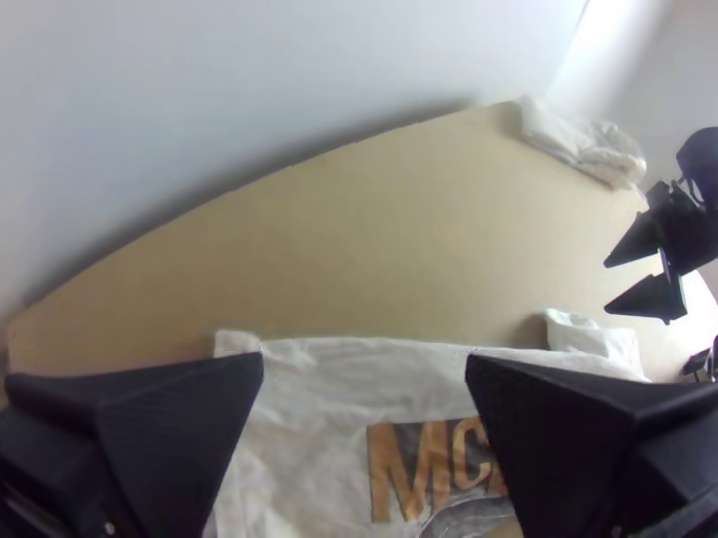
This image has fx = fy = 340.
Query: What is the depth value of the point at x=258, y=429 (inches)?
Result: 12.6 in.
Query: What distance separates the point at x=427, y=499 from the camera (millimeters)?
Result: 297 mm.
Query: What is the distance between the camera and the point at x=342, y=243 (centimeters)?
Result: 43.8 cm.
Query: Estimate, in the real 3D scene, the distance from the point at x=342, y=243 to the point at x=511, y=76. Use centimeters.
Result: 73.8 cm.
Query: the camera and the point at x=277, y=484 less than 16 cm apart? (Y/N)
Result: N.
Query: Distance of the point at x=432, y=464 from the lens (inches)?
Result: 12.4 in.
